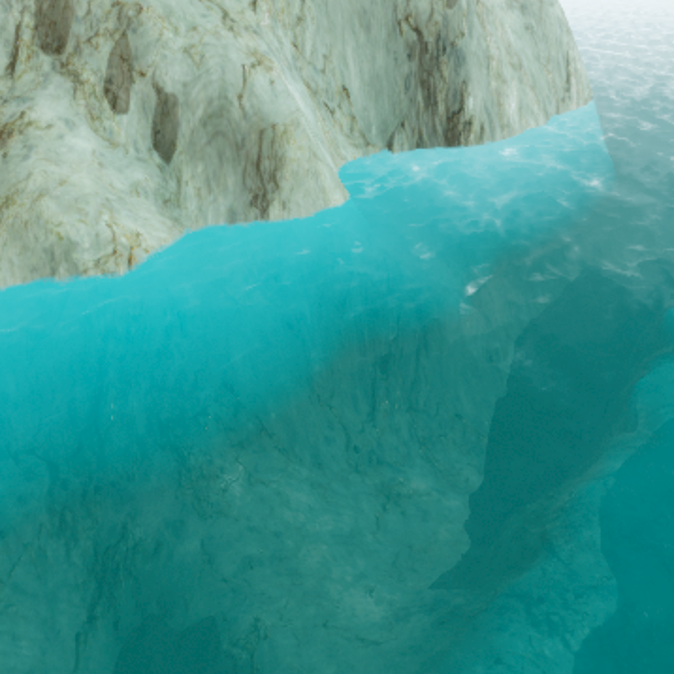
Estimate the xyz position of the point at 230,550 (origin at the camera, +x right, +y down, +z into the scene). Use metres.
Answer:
(-2.43, 4.79, 15.31)

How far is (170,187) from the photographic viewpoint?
1767 cm

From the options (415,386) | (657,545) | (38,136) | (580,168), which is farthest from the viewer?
(580,168)

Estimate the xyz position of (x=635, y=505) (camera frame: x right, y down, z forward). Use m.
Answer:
(6.47, 3.50, 13.54)

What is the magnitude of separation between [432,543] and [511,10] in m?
22.1

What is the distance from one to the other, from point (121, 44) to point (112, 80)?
3.72 feet

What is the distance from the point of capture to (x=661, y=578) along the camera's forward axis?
12.2m

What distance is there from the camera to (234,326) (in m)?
16.7

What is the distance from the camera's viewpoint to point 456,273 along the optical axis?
859 inches

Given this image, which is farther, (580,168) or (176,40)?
(580,168)

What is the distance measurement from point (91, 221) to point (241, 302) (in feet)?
14.6

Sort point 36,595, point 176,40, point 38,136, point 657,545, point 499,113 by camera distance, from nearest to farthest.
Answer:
1. point 657,545
2. point 36,595
3. point 38,136
4. point 176,40
5. point 499,113

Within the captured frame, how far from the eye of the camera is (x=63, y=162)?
16102 millimetres

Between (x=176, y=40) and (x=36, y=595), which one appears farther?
(x=176, y=40)

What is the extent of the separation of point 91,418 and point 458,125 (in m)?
16.7

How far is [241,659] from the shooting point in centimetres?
1348

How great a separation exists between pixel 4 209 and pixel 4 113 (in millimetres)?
3455

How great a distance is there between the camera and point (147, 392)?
1587 cm

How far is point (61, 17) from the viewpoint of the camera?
17.3 m

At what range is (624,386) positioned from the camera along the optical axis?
19.1 m

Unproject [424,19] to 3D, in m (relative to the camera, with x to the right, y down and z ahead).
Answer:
(3.43, -12.45, 21.70)

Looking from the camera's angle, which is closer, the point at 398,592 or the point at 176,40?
the point at 398,592

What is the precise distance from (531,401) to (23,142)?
62.5 ft
